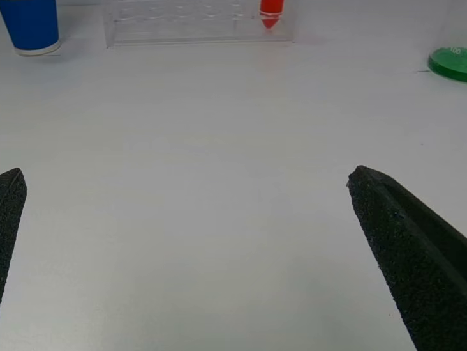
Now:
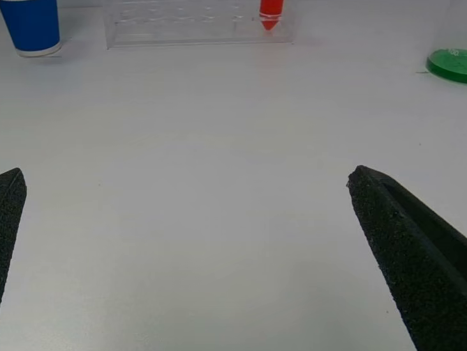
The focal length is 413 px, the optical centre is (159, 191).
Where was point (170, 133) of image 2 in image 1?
[170, 133]
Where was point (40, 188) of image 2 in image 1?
[41, 189]
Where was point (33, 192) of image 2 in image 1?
[32, 192]
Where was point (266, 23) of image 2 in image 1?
[266, 22]
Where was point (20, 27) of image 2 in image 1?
[18, 25]
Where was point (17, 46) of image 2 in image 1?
[16, 45]
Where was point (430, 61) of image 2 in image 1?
[432, 59]
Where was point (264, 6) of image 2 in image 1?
[264, 4]
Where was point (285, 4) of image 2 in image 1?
[286, 2]
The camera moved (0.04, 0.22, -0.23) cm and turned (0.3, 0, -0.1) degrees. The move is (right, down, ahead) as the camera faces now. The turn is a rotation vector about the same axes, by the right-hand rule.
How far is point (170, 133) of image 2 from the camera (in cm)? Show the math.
Match in image 1: (170, 133)
Lens distortion: small
Without the rotation = (170, 133) rotated by (-0.3, 0, 0.1) degrees = (170, 135)
Disparity in y = 135 - 133 = 2 px, too small to triangulate
Depth: about 37.1 cm
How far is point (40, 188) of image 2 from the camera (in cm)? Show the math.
Match in image 1: (41, 189)
Lens distortion: small
Without the rotation = (41, 189) rotated by (-0.3, 0, 0.1) degrees = (41, 191)
Disparity in y = 191 - 188 = 3 px, too small to triangulate
Depth: about 32.5 cm
